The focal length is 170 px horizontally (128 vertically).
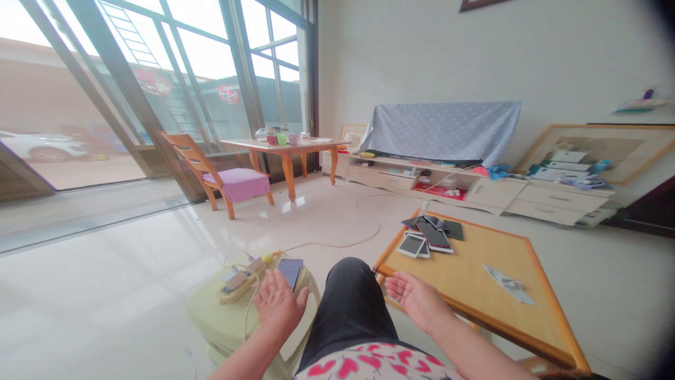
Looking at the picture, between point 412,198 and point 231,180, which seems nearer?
point 231,180

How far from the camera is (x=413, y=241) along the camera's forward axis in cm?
62.6

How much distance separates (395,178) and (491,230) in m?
1.531

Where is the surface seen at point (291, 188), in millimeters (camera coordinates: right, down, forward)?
(-518, -98, 1827)

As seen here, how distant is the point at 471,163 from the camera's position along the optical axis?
2032 mm

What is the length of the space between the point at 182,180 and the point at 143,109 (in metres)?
0.848

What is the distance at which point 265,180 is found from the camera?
1.507 m

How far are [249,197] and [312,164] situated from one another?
167.0 centimetres

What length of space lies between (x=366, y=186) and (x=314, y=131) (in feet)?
4.734

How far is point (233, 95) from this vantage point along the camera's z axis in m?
2.819

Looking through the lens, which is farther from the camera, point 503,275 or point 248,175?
point 248,175

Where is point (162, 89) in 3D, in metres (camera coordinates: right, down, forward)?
(-2.373, -1.884, 2.273)

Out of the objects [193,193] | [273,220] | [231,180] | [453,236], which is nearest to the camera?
[453,236]

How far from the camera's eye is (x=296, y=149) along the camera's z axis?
1.534 m

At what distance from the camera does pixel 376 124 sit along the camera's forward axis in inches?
82.24

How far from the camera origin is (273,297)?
0.402m

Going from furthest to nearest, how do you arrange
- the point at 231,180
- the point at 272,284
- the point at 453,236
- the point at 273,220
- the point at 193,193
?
1. the point at 193,193
2. the point at 273,220
3. the point at 231,180
4. the point at 453,236
5. the point at 272,284

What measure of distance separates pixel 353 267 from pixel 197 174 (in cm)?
174.9

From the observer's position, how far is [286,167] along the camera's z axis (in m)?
1.613

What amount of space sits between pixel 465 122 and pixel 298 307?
2265mm

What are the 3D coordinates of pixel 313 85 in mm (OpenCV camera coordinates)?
(-342, -1964, 2270)

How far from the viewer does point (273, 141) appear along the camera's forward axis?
1.472 m

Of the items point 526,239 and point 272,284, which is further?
point 526,239
